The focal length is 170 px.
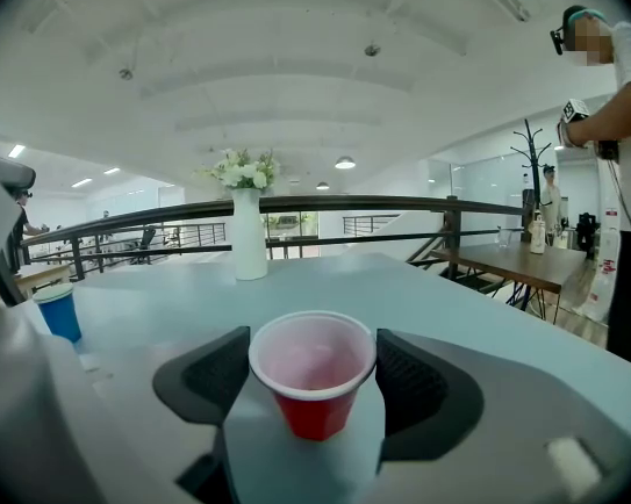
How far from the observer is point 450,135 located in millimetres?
2282

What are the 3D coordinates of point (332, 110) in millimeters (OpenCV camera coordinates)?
(436, -3398, 3558)

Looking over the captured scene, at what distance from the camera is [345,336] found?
95 millimetres

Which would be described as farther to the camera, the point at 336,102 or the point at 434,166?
the point at 434,166

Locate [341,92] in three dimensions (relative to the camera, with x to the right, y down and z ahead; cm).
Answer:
(55.7, -335.7, 292.3)

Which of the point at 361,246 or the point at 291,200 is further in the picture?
the point at 361,246

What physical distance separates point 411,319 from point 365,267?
30.6 cm

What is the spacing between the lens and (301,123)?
13.225 feet

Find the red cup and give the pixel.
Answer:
[312,402]

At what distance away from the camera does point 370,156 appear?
5011 millimetres

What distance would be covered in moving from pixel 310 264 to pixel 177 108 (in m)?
4.74

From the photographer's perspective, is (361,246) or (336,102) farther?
(336,102)

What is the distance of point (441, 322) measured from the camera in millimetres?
233

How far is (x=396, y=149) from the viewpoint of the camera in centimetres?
379.2

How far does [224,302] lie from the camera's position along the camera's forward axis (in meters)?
0.34

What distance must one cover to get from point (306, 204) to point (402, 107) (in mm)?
4361

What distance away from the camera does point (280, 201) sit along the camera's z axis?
84.0 cm

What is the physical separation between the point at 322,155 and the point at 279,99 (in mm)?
2946
